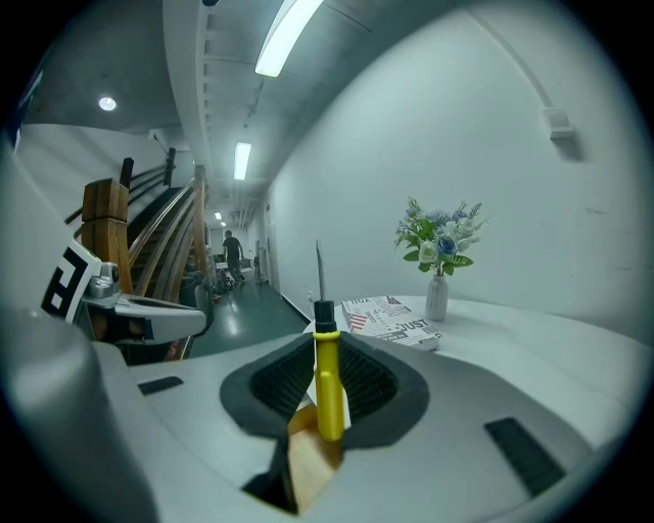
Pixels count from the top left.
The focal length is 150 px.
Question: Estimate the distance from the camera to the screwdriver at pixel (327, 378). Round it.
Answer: The range from the camera to the screwdriver at pixel (327, 378) is 0.1 metres.

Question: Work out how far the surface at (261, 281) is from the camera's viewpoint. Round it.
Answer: Seen from the camera, the surface at (261, 281) lies at a depth of 3.6 metres.

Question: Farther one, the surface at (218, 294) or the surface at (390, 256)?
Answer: Out of the surface at (218, 294) and the surface at (390, 256), the one further from the camera is the surface at (218, 294).

